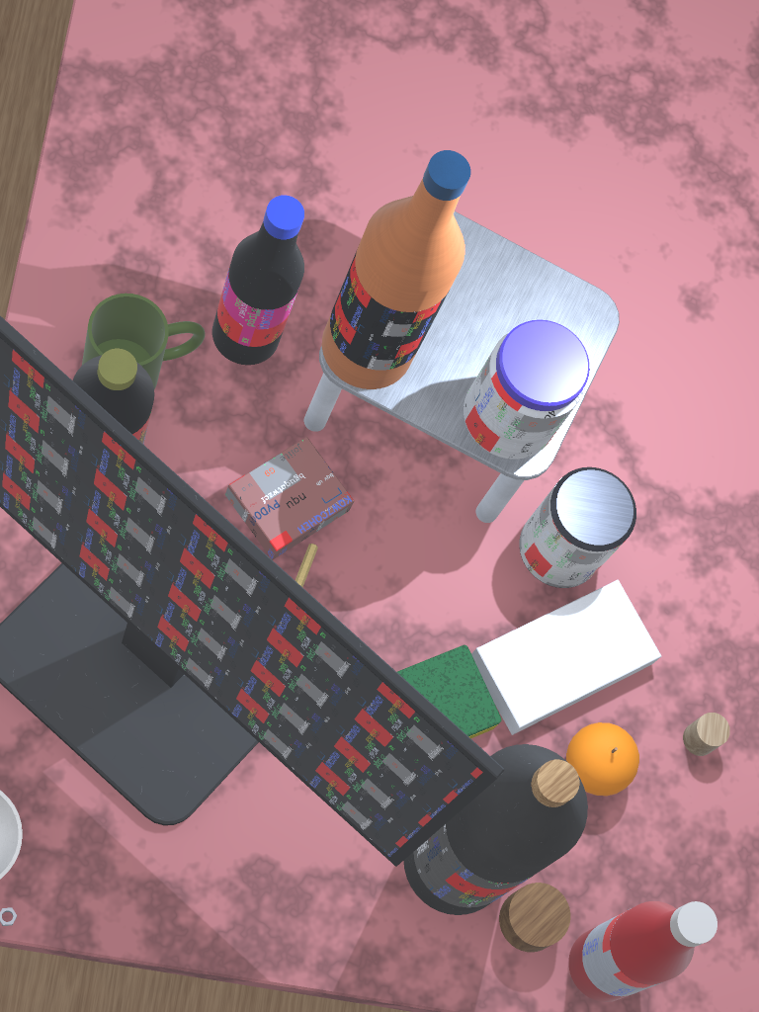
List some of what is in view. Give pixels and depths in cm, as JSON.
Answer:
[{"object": "cylinder", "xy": [535, 917], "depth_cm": 168.9}]

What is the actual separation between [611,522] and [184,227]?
1.539 feet

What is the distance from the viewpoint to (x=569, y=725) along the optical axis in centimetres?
178.4

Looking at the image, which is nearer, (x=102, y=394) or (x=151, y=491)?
(x=151, y=491)

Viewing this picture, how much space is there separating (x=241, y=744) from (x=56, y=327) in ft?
1.311

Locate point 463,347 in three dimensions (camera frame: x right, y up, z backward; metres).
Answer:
(0.069, 0.131, -1.734)

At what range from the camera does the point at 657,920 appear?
1553mm

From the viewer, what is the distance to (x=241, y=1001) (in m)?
2.322

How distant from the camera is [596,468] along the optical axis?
68.86 inches

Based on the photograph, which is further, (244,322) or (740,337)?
(740,337)

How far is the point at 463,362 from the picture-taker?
1729mm

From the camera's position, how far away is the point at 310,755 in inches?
61.00

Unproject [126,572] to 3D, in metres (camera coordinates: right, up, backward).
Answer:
(-0.185, -0.049, -1.538)

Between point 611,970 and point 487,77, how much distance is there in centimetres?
84.9

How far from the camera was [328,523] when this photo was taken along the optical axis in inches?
70.80

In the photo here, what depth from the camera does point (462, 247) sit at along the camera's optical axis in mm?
1541

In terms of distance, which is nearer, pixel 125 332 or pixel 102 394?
pixel 102 394

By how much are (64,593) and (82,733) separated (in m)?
0.119
